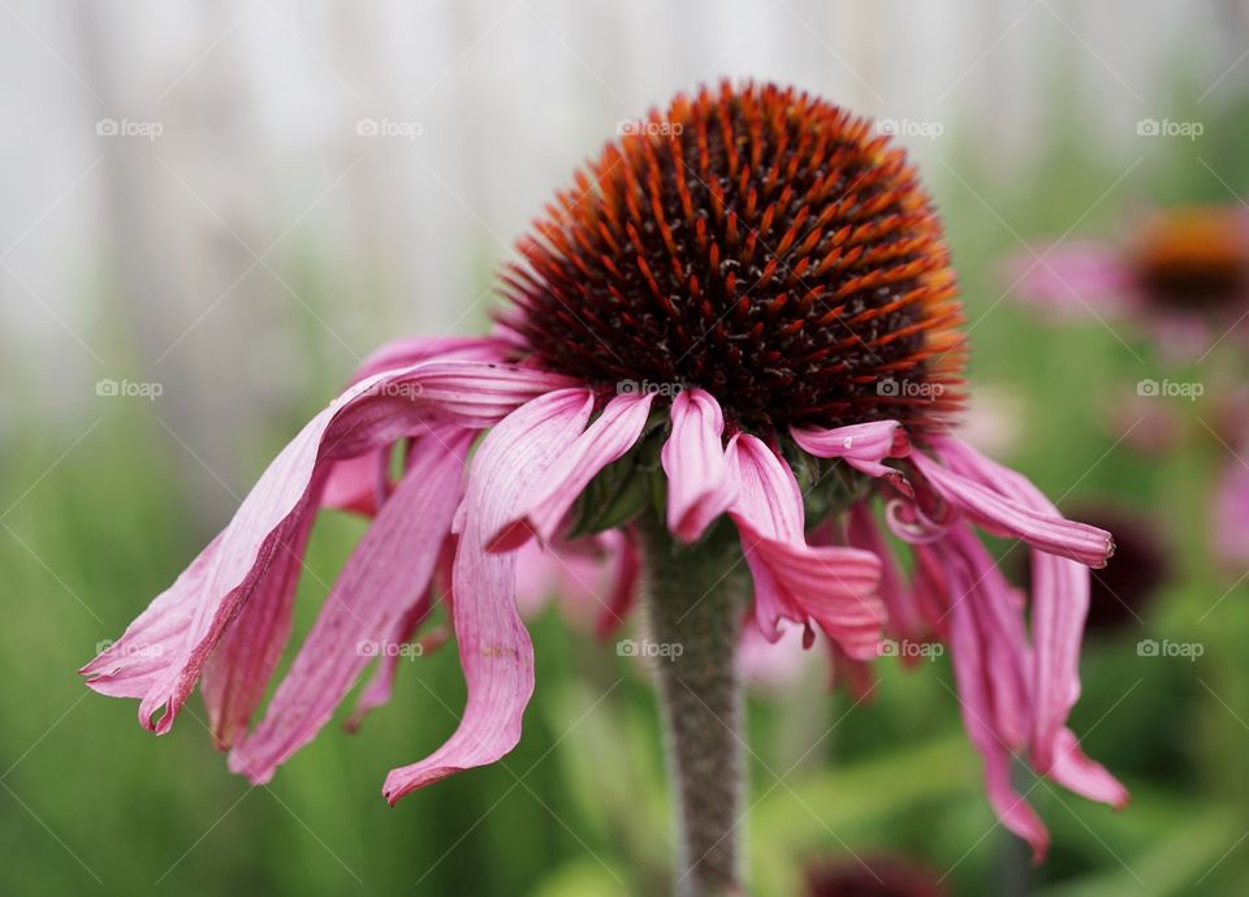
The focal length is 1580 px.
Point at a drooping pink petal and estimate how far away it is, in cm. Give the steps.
Location: (281, 513)
Edge pixels: (98, 689), (469, 361)
Apparent size = sqrt((469 - 98)^2 + (689 - 361)^2) = 495 px
Actual size: about 3.5 cm
Depth = focal length * actual size / apparent size = 1580 * 3.5 / 495 = 11.2 cm
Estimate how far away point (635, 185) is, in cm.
13.0
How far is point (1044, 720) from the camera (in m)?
0.122
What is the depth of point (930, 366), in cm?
13.3
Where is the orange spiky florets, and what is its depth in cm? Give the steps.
Location: (748, 266)
Edge pixels: (526, 238), (959, 305)
Apparent size = sqrt((959 - 526)^2 + (305 - 238)^2) = 438 px
Actual size: about 3.6 cm
Depth = focal length * actual size / apparent size = 1580 * 3.6 / 438 = 13.0 cm
